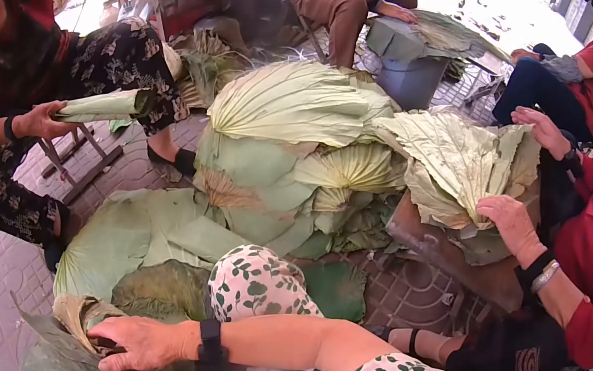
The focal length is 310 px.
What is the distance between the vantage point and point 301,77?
839 millimetres

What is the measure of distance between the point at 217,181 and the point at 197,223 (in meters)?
0.128

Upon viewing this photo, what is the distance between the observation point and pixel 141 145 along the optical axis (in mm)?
1059

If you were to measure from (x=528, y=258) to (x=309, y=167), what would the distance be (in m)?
0.508

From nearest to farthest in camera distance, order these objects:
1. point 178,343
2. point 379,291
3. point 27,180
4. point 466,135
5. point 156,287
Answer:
point 178,343 < point 156,287 < point 466,135 < point 379,291 < point 27,180

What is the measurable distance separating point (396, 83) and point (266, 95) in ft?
2.217

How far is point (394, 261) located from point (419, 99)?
2.613ft

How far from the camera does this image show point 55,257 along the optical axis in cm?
69.8

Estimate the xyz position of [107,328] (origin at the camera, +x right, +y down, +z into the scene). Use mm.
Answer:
(-237, 178, 303)

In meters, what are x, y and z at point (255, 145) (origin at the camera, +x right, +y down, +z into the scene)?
(-0.100, -0.097, 0.744)

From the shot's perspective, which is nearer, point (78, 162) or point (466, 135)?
point (466, 135)

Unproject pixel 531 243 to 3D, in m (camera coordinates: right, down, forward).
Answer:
(0.405, 0.092, 0.407)

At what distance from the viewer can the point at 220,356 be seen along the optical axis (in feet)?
1.032

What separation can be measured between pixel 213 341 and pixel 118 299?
17.44 inches

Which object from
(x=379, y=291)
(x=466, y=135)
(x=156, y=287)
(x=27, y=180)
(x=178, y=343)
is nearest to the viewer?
(x=178, y=343)

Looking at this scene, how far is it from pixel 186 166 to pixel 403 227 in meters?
0.718

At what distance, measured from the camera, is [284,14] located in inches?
56.89

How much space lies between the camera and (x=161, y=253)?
0.707 metres

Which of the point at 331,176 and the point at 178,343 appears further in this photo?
the point at 331,176

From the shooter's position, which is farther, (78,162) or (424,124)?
(78,162)

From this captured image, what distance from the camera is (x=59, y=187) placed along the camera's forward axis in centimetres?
91.1

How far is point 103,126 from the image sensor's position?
109.3 centimetres

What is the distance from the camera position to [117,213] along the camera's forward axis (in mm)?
776
